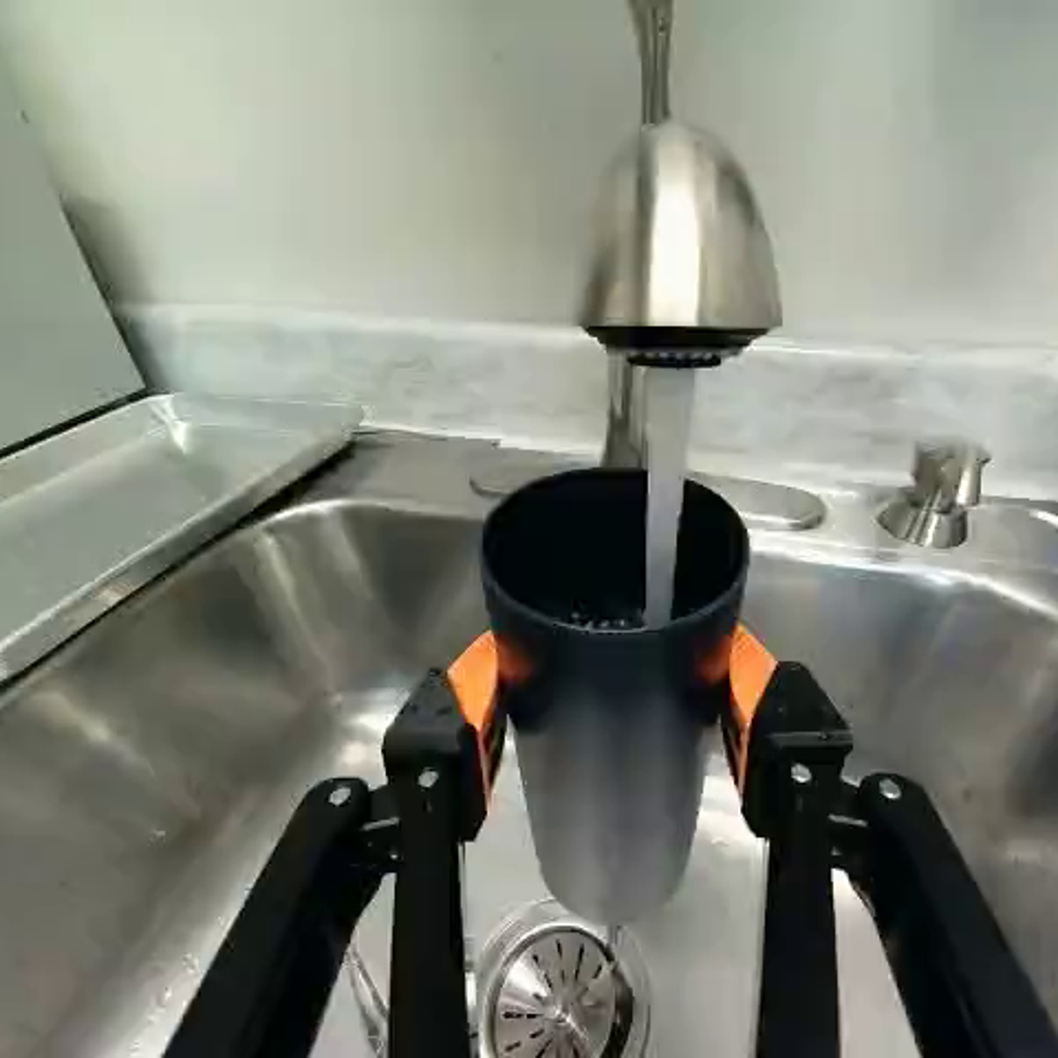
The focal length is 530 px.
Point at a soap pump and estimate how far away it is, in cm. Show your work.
Location: (940, 492)
Opposite edges: (915, 543), (954, 440)
Size in pixels = √((954 - 915)² + (543 - 440)²) = 110 px
Physical size ≈ 6.7 cm
Depth = focal length · physical size / size in pixels = 530 · 6.7 / 110 = 32.3 cm
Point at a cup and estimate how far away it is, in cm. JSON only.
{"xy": [609, 796], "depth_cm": 14.3}
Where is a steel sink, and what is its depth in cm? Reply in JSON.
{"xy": [986, 730], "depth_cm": 32.9}
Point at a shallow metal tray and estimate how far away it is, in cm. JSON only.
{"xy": [93, 532], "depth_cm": 36.2}
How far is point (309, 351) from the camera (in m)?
0.48
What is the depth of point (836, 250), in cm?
37.1
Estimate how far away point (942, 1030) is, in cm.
8.6
